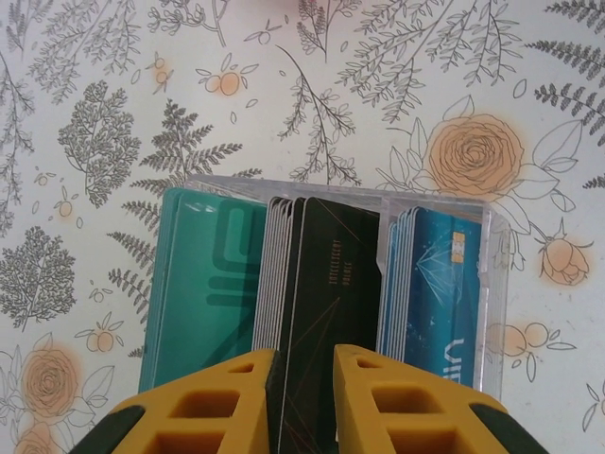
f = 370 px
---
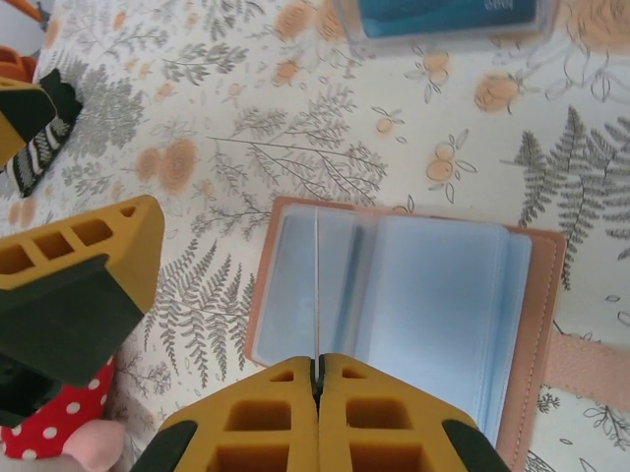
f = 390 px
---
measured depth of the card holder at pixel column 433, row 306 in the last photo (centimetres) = 18
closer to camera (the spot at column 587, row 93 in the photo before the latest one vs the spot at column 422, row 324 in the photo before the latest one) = spot at column 422, row 324 in the photo before the latest one
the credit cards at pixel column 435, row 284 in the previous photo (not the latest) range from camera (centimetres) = 13
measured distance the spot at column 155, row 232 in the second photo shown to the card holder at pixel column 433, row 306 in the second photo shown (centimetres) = 12
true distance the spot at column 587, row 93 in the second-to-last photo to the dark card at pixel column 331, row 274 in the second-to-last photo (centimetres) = 14
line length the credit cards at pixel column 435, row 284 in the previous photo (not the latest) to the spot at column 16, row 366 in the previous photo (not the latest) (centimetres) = 24
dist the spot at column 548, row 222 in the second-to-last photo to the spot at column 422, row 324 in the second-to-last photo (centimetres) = 8
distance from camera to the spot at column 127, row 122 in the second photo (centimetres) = 37
